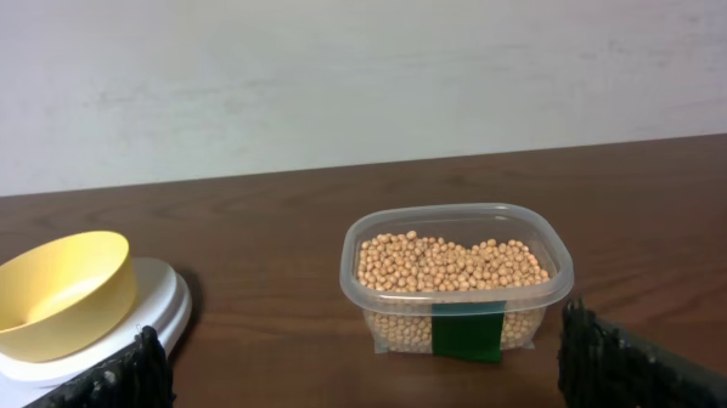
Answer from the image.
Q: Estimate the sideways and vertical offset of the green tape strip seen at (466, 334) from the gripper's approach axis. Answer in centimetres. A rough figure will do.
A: 8 cm right; 12 cm down
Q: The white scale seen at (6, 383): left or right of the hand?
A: left
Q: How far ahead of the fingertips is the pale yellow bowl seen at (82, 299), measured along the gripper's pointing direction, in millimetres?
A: 149 mm
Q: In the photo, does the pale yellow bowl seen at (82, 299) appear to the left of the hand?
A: yes
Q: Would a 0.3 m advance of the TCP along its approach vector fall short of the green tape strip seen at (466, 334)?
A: no
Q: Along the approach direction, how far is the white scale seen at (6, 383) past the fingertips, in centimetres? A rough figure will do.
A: 14 cm
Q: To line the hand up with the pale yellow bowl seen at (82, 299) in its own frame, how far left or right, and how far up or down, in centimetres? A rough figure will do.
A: 19 cm left; 9 cm down
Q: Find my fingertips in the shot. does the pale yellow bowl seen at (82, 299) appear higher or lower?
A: higher
